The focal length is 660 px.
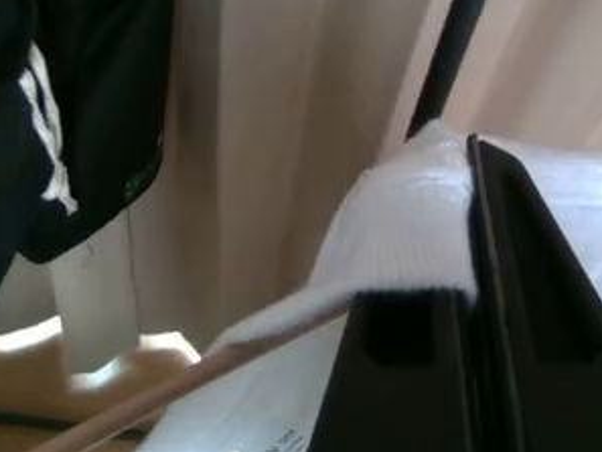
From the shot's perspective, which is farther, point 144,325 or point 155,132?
point 144,325

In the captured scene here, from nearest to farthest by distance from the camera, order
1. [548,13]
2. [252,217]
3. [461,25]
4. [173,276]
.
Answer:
[461,25] < [548,13] < [252,217] < [173,276]

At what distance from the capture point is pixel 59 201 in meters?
0.63

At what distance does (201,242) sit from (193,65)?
339 millimetres

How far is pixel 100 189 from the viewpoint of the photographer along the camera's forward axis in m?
0.73

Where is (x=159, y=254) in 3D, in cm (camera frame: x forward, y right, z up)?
(112.5, -22.1, -4.4)

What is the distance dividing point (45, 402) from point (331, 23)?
92.8 centimetres

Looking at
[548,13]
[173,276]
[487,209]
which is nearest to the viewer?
[487,209]

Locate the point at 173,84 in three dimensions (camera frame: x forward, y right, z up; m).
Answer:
(0.787, -0.142, 0.165)

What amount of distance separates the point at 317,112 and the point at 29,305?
2.330 ft

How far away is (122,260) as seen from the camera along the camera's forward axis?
3.608 ft

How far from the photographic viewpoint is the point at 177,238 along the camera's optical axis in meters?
1.06

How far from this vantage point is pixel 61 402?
1310 mm

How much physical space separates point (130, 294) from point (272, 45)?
24.00 inches

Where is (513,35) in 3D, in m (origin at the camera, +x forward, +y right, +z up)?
(0.731, 0.249, 0.223)

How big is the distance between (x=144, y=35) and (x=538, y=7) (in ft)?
1.36

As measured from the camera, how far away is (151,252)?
3.699ft

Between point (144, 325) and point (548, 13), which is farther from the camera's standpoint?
point (144, 325)

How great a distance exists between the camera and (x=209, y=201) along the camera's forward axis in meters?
0.93

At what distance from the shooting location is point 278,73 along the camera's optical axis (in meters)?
0.77

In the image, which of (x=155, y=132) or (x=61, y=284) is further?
(x=61, y=284)

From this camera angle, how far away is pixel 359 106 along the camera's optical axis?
2.568 ft

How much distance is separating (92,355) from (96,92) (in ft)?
2.52
